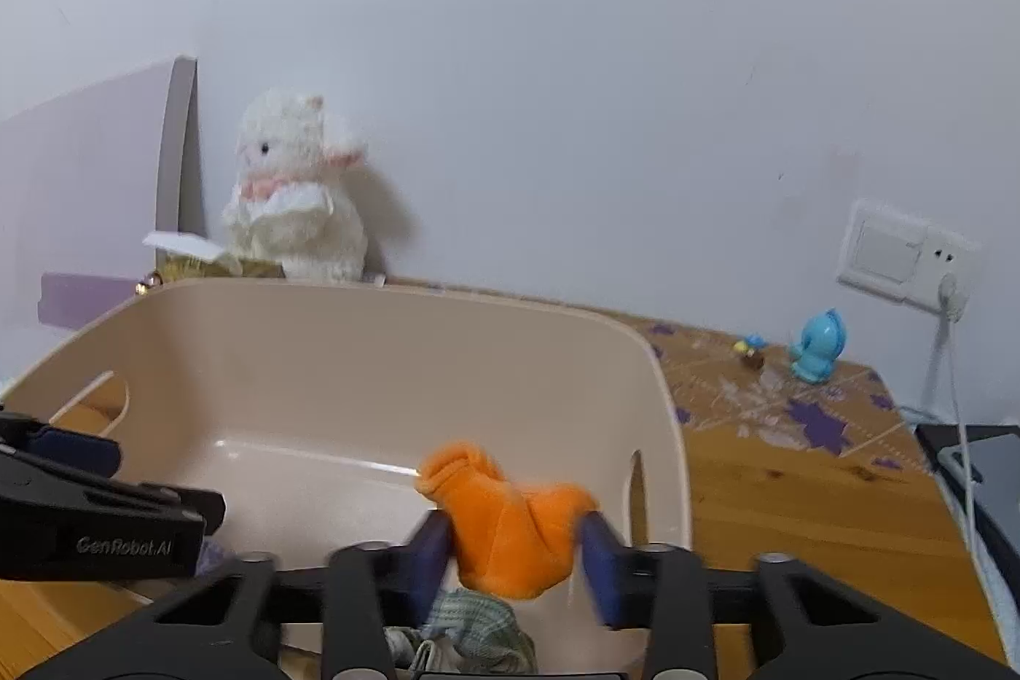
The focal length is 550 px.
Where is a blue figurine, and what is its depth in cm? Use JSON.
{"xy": [824, 336], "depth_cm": 45.4}
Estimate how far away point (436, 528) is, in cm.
12.4
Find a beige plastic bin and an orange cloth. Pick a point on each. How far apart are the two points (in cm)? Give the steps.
Beige plastic bin: at (301, 401), depth: about 31.7 cm
Orange cloth: at (512, 536), depth: about 12.9 cm
Difference in the image plane: about 13.7 cm
Depth difference = 31.7 - 12.9 = 18.8 cm
Distance = sqrt(difference in the image plane^2 + depth difference^2) = sqrt(13.7^2 + 18.8^2) = 23.3 cm
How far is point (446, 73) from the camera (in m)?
0.479
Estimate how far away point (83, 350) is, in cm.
22.5
